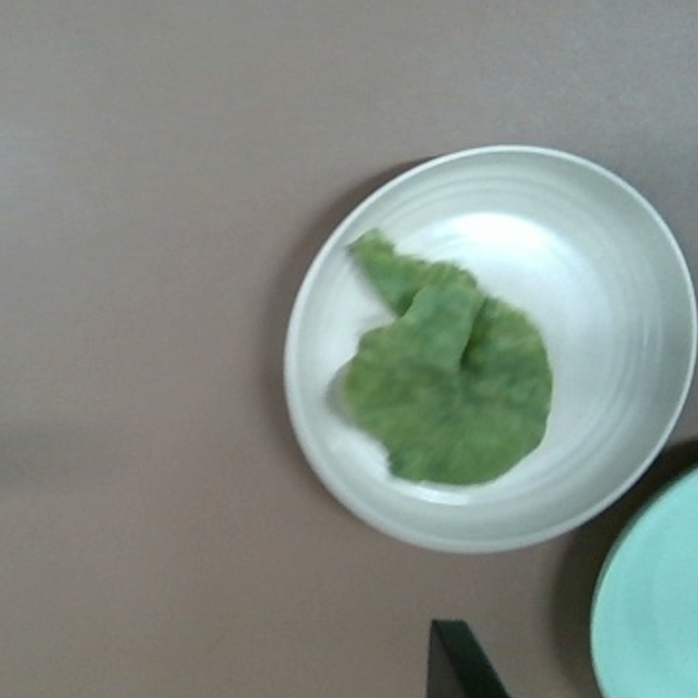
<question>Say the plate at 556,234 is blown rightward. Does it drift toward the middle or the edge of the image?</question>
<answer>The edge</answer>
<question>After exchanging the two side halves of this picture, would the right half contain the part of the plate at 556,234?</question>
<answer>No</answer>
